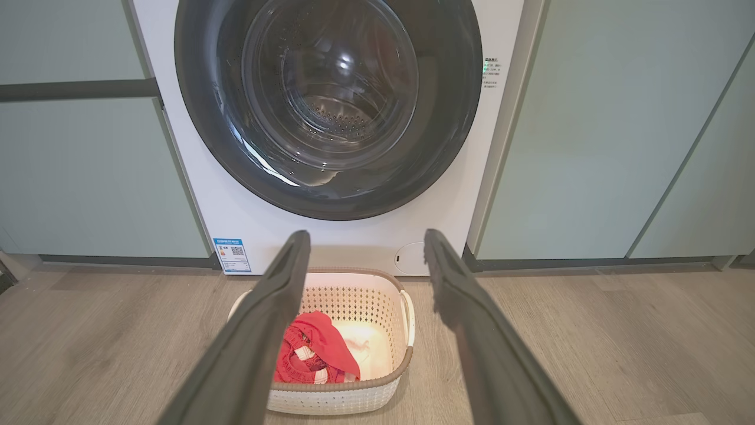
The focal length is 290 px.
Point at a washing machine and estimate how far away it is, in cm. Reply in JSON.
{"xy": [331, 95], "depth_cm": 51.9}
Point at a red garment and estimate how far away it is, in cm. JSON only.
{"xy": [315, 359], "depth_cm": 47.5}
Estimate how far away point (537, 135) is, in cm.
54.2
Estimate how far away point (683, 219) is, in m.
0.674
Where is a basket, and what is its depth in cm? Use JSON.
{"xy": [360, 296], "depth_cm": 60.6}
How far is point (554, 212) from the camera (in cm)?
64.5
